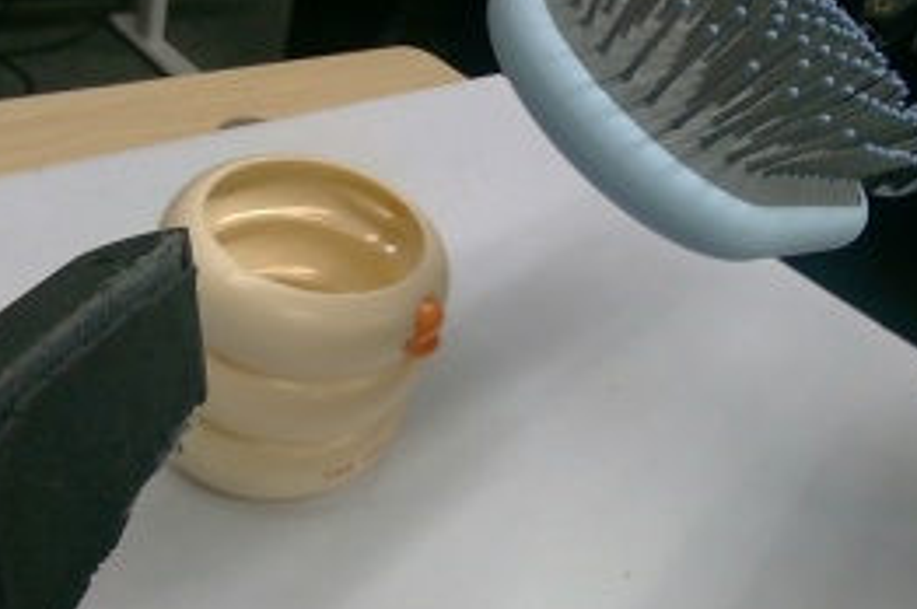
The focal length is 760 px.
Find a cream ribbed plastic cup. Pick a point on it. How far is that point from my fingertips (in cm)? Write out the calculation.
Where the fingertips would meet: at (569, 256), depth ≈ 11.4 cm
Cream ribbed plastic cup: at (302, 320), depth ≈ 23.3 cm
Forward = object depth - fingertip depth = 23.3 - 11.4 = 11.9 cm
Right of the fingertips ≈ -7.1 cm
Down from the fingertips ≈ 2.7 cm
Straight-line distance = √(forward² + right² + down²) = √(11.9² + (-7.1)² + 2.7²) = 14.1 cm
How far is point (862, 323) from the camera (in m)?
0.546
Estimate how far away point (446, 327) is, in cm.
39.6
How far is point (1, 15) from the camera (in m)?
1.700
